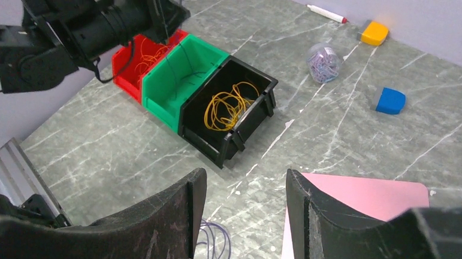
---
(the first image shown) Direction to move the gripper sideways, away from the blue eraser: left.
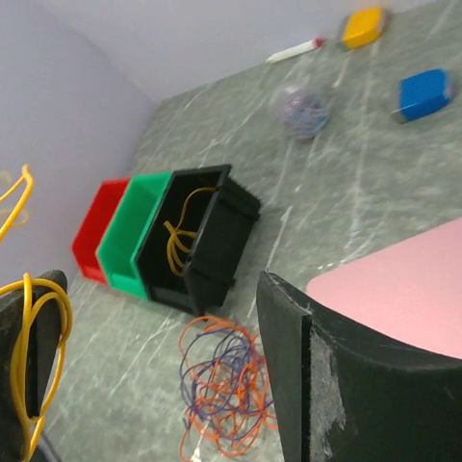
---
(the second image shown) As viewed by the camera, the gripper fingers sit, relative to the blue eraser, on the left.
